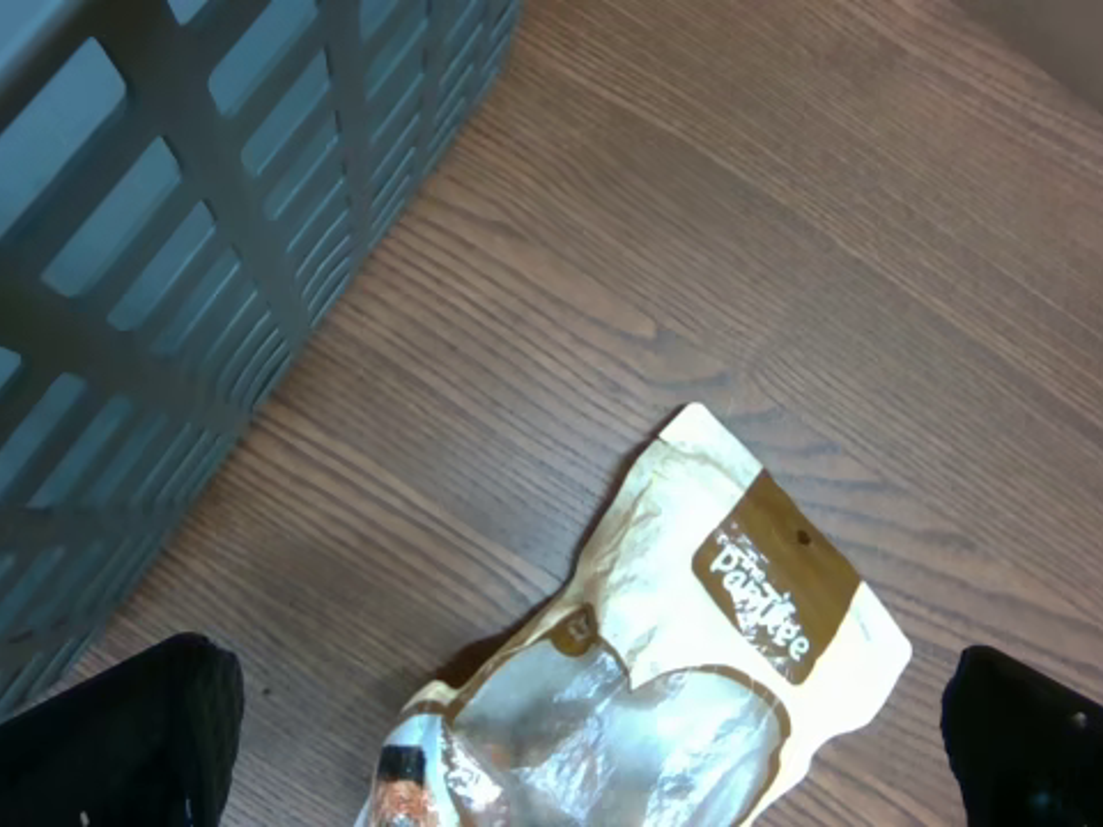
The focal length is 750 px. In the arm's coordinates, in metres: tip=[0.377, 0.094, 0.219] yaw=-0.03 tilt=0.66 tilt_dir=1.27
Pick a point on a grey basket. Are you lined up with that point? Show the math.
Grey basket: at (141, 164)
Where the gripper would land, going straight down: (473, 587)
Offset right in the image: about -0.063 m
Offset up in the image: about 0.072 m
Image right, in the arm's axes = (cos(yaw), sin(yaw)) = (cos(-0.03), sin(-0.03)) = (1.000, -0.030)
Image up, in the arm's axes = (-sin(yaw), cos(yaw)) = (0.030, 1.000)
Move = offset right * image right + offset up * image up = -0.063 * (1.000, -0.030) + 0.072 * (0.030, 1.000) = (-0.061, 0.074) m
Goal = tip + move = (0.377, 0.094) + (-0.061, 0.074) = (0.316, 0.168) m
Distance to move = sqrt((-0.061)^2 + 0.074^2) = 0.096 m
Lined up (within 0.02 m)? 0.096 >= 0.02, so no
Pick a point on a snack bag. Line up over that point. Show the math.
Snack bag: at (713, 653)
Where the gripper would land, going straight down: (473, 587)
Offset right in the image: about 0.093 m
Offset up in the image: about -0.024 m
Image right, in the arm's axes = (cos(yaw), sin(yaw)) = (cos(-0.03), sin(-0.03)) = (1.000, -0.030)
Image up, in the arm's axes = (-sin(yaw), cos(yaw)) = (0.030, 1.000)
Move = offset right * image right + offset up * image up = 0.093 * (1.000, -0.030) + (-0.024) * (0.030, 1.000) = (0.092, -0.027) m
Goal = tip + move = (0.377, 0.094) + (0.092, -0.027) = (0.469, 0.067) m
Distance to move = sqrt(0.092^2 + (-0.027)^2) = 0.096 m
Lined up before moving (within 0.02 m)? 0.096 >= 0.02, so no
